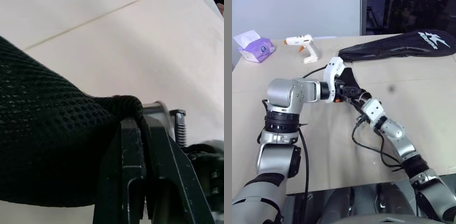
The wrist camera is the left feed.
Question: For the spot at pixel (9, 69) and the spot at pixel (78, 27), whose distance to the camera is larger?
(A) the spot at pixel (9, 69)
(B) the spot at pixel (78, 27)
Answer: B

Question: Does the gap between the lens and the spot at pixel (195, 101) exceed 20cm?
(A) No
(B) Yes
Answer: B

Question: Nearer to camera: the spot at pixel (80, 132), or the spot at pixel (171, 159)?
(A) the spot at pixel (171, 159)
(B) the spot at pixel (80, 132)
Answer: A

